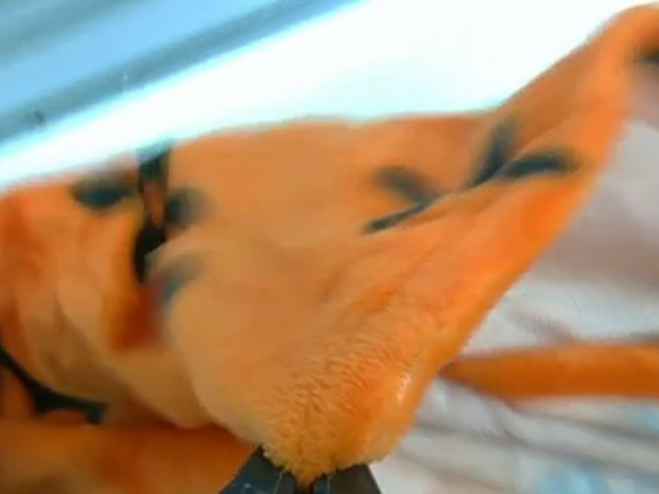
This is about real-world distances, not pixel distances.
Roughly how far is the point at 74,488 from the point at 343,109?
147 millimetres

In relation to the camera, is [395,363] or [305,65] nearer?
[395,363]

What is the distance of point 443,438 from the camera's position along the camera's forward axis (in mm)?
218

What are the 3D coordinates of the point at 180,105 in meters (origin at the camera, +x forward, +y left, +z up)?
(0.287, 0.051, 0.047)

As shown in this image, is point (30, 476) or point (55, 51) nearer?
point (30, 476)

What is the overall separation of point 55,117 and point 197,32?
0.058 metres

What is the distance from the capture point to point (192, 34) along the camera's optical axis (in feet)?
0.973

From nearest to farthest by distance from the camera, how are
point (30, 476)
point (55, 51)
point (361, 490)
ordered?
point (361, 490), point (30, 476), point (55, 51)

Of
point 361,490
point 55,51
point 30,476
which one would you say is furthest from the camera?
point 55,51

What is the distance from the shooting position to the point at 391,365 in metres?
0.126

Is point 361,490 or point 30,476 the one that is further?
point 30,476

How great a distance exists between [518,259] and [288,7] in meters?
0.168

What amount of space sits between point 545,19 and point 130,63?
0.142 meters

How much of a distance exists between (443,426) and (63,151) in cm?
16.4

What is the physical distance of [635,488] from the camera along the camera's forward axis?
21.2 cm

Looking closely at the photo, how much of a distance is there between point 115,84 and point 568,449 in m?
0.196

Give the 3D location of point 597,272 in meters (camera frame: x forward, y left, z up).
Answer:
(0.221, -0.073, -0.007)

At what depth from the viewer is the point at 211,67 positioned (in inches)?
11.39

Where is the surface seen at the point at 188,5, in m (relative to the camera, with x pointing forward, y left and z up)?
(0.300, 0.049, 0.084)

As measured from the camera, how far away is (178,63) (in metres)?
0.294

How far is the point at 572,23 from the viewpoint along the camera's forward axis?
272mm

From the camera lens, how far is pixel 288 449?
11.7cm

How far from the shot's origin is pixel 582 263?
221 millimetres
